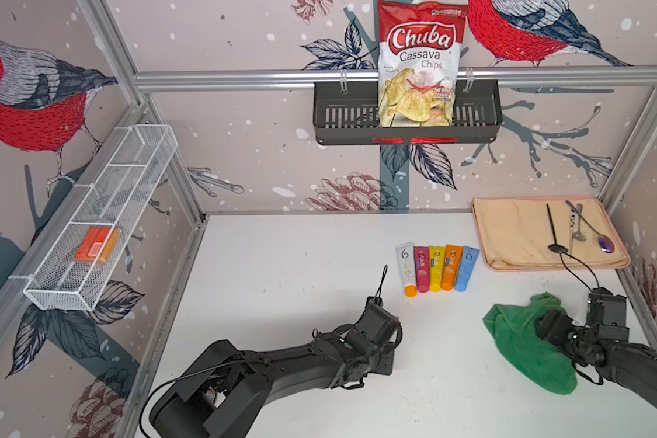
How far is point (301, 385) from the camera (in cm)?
57.2
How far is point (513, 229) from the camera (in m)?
1.186
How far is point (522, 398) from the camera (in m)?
0.894
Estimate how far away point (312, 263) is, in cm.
112.1
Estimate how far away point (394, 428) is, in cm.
84.9
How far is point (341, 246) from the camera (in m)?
1.156
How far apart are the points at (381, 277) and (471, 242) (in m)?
0.489
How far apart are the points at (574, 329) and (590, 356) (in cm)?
13.5
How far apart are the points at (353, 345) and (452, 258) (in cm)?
47.1
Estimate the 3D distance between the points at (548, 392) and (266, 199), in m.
0.898
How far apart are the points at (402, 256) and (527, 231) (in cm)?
36.1
